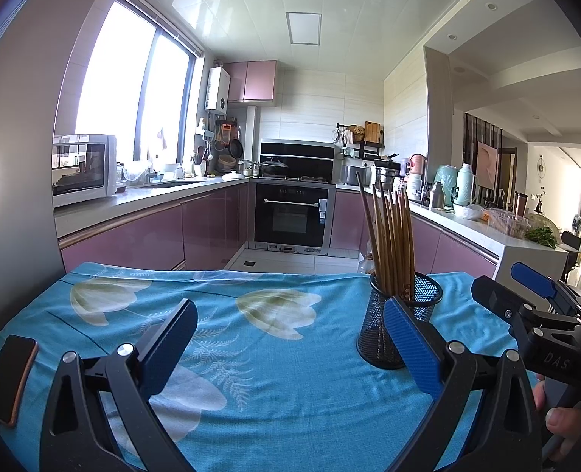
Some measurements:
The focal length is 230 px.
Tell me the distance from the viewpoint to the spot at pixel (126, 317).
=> 25.7 centimetres
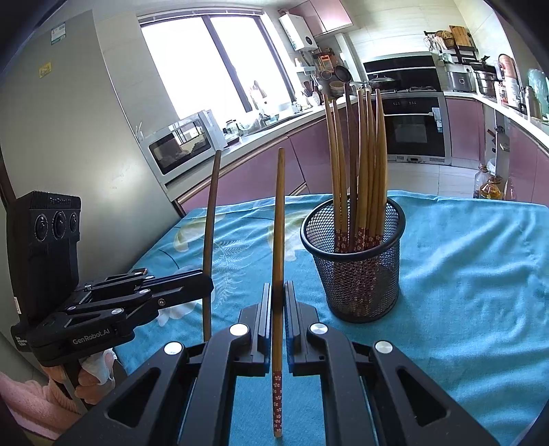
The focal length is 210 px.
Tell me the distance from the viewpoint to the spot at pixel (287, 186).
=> 116.1 centimetres
